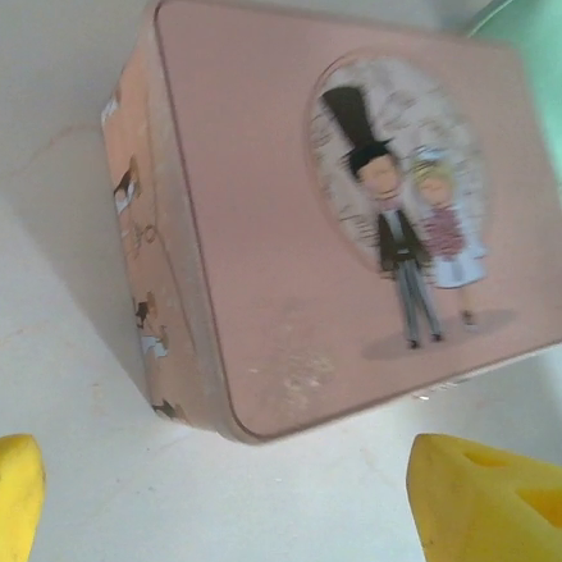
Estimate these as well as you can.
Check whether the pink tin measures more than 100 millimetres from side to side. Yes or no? yes
